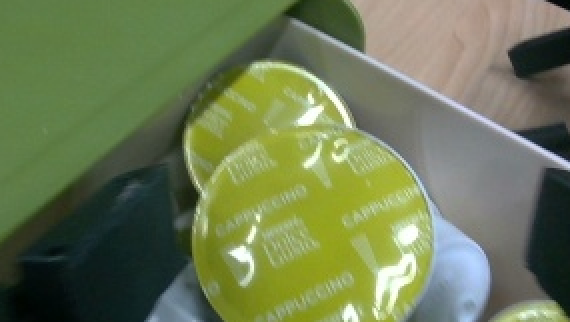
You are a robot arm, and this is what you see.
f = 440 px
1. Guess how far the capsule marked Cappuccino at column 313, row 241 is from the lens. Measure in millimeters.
92mm.
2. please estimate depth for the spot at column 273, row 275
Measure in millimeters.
90mm.
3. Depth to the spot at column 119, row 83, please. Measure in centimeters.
10.4cm.
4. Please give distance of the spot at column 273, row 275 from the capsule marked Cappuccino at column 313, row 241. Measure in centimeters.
1.1cm.
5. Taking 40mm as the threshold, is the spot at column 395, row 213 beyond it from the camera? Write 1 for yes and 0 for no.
1
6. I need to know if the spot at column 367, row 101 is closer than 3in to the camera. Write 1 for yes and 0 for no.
0
